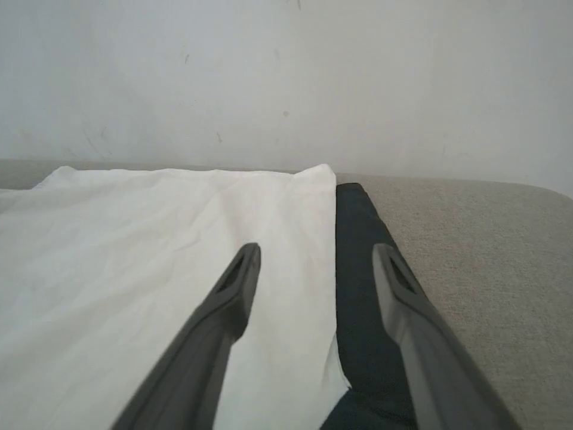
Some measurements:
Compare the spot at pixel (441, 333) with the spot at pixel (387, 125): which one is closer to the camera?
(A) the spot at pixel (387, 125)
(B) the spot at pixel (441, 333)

B

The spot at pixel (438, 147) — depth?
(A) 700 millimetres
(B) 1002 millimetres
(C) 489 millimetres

C

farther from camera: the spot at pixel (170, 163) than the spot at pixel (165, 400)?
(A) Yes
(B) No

A

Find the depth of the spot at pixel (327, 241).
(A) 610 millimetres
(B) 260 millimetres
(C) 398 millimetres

B

